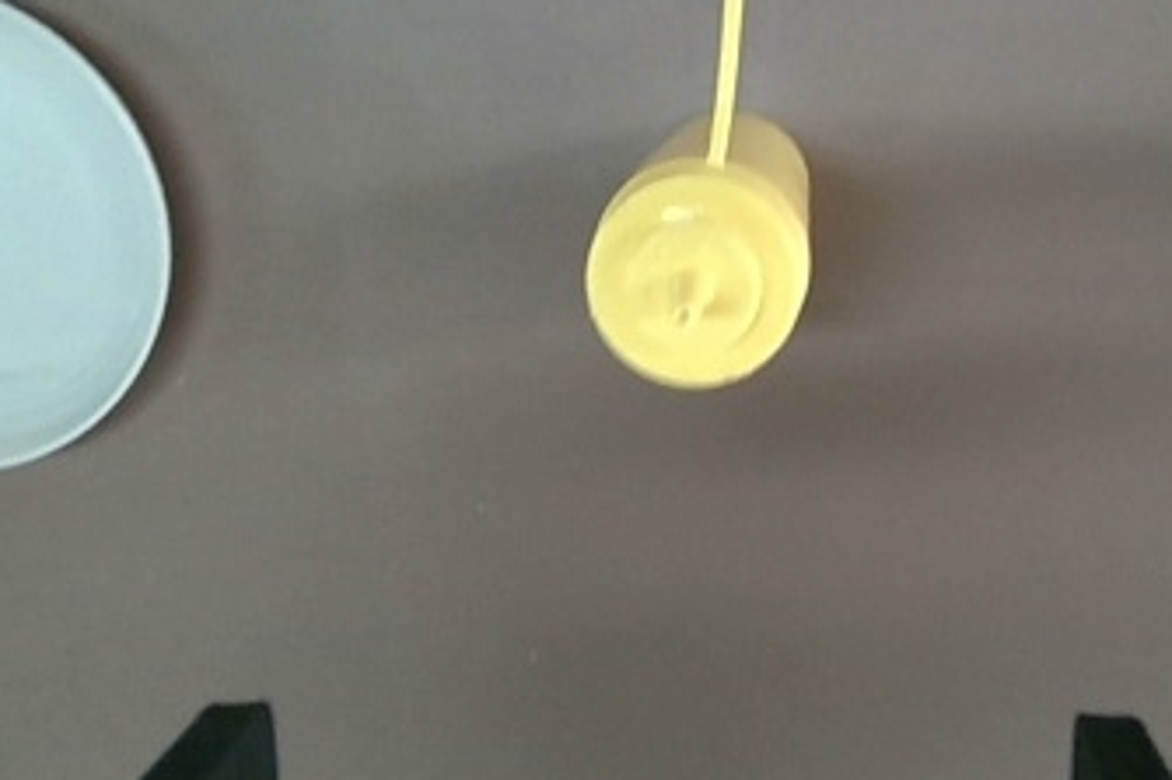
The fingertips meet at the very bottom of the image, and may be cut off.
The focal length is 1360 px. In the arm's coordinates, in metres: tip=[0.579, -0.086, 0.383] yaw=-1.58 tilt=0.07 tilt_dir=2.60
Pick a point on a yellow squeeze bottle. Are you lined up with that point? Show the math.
Yellow squeeze bottle: at (701, 264)
Going straight down, the gripper lands at: (756, 329)
Offset right in the picture ≈ -0.014 m
Offset up in the picture ≈ 0.020 m
Picture right, in the arm's axes = (cos(yaw), sin(yaw)) = (cos(-1.58), sin(-1.58)) = (-0.009, -1.000)
Picture up, in the arm's axes = (-sin(yaw), cos(yaw)) = (1.000, -0.009)
Move = offset right · picture right + offset up · picture up = -0.014 · (-0.009, -1.000) + 0.020 · (1.000, -0.009) = (0.020, 0.014) m
Goal = tip + move = (0.579, -0.086) + (0.020, 0.014) = (0.599, -0.072) m
Length of the move = √(0.020² + 0.014²) = 0.024 m
Lined up (within 0.02 m)? 0.024 ≥ 0.02, so no
